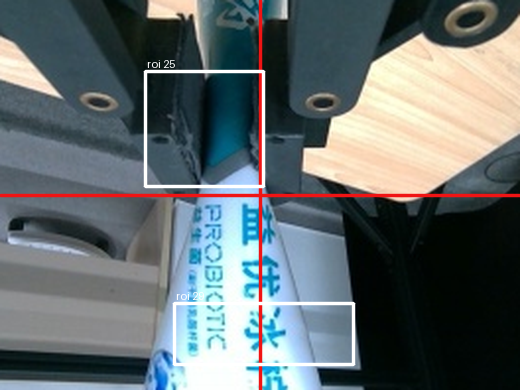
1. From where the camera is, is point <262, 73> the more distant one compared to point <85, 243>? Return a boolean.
false
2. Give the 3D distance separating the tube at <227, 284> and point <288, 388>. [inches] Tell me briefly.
Around 0.8 in, point to point.
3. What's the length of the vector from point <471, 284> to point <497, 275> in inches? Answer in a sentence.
They're about 3.6 in apart.
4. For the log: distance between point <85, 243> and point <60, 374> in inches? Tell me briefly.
Close to 37.9 in.
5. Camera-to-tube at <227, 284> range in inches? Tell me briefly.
About 3.2 in.
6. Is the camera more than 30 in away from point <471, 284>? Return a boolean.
true
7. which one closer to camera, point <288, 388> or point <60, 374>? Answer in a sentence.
That would be point <288, 388>.
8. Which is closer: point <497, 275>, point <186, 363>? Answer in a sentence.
The closer one is point <186, 363>.
